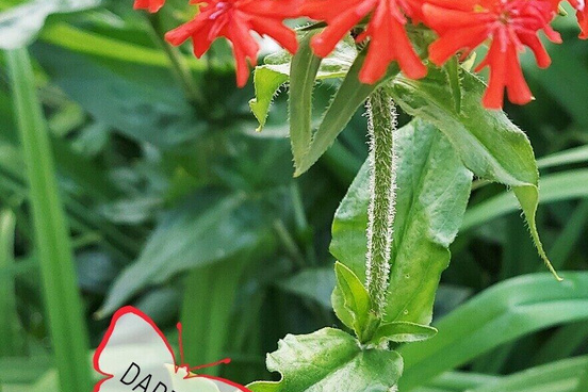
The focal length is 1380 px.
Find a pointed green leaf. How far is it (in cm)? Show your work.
Position in the image: (477, 137)
Endpoints: (405, 78), (556, 274)
Size in pixels = sqrt((556 - 405)^2 + (274 - 78)^2) = 247 px
True size: about 4.1 cm
Distance = focal length * true size / size in pixels = 1380 * 4.1 / 247 = 22.9 cm
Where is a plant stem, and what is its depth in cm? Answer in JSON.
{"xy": [382, 279], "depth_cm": 25.2}
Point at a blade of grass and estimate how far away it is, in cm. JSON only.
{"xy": [63, 305], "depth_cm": 34.2}
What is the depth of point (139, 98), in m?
0.38
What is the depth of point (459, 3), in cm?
20.9
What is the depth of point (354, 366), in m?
0.24
